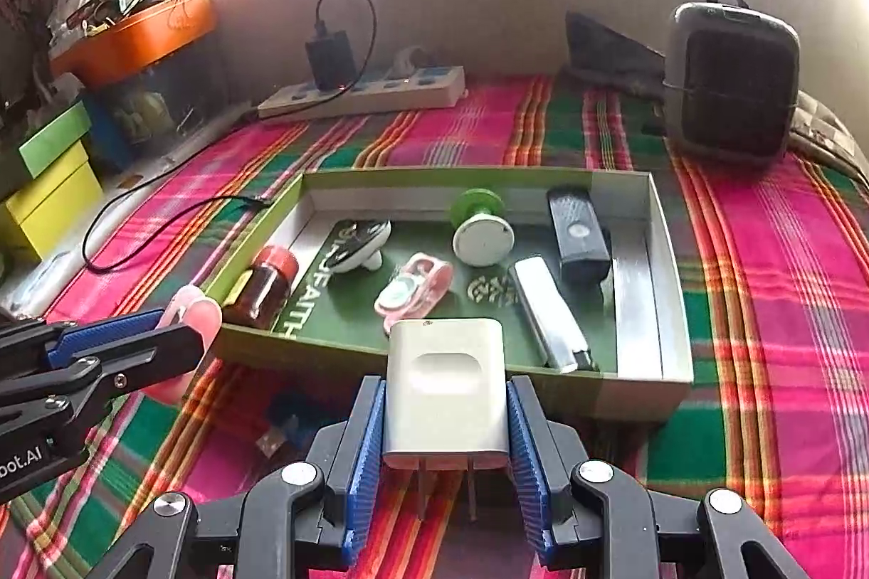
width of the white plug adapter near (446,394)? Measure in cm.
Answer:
3.1
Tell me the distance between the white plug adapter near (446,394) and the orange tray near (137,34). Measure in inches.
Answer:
23.6
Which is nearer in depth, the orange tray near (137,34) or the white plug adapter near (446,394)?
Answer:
white plug adapter
